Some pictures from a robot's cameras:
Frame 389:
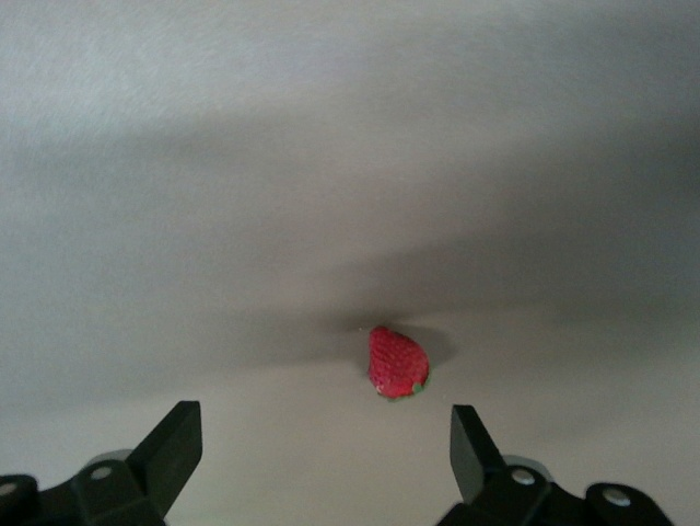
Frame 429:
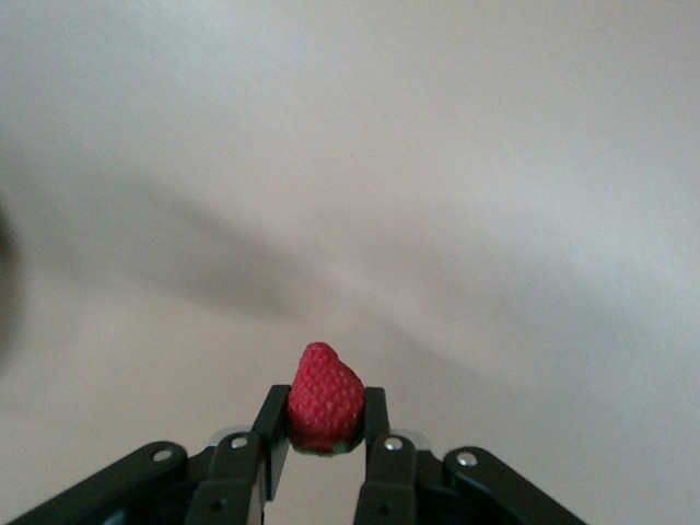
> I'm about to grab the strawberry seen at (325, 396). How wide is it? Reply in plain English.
About 2.6 centimeters across.
